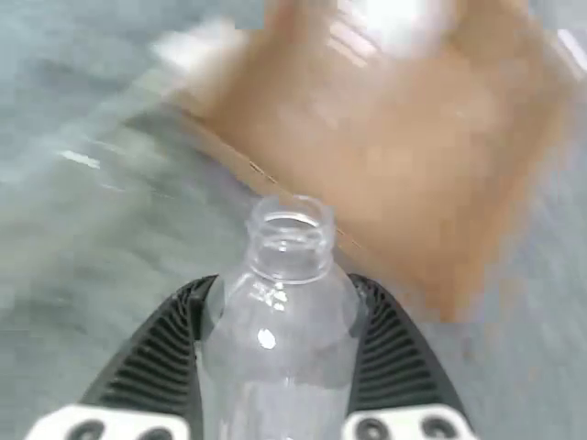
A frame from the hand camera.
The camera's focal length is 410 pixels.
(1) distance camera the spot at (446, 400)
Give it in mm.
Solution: ~83 mm
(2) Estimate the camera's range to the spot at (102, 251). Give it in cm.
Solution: ~22.1 cm
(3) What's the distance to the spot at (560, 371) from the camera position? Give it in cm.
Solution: ~26.8 cm
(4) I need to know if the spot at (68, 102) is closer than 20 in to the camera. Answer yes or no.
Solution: yes
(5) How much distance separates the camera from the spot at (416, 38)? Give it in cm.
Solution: ~27.9 cm
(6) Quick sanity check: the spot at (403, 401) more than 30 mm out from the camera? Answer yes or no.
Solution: yes
